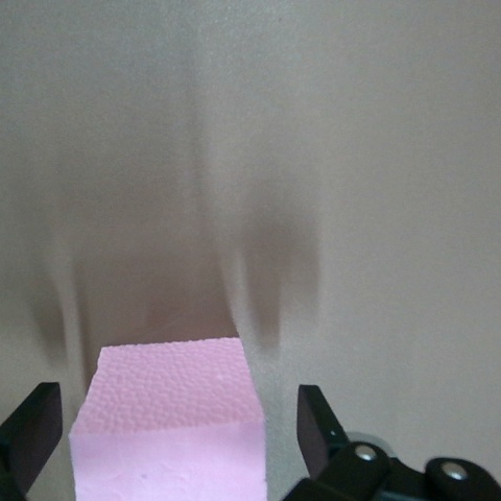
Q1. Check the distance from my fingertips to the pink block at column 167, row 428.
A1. It measures 5.1 centimetres.

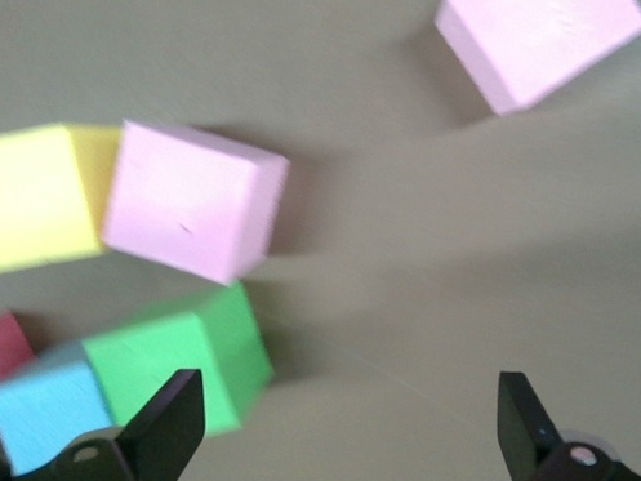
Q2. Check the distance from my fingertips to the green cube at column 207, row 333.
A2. It measures 10.9 centimetres.

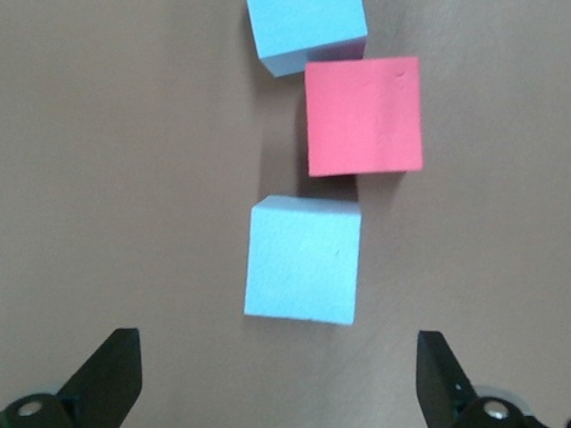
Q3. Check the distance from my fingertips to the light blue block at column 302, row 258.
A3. It measures 9.1 centimetres.

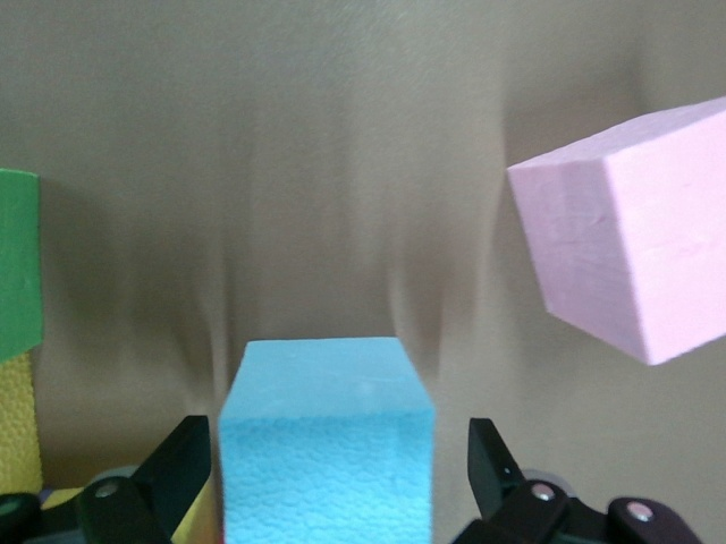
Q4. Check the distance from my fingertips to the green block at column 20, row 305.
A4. It measures 12.0 centimetres.

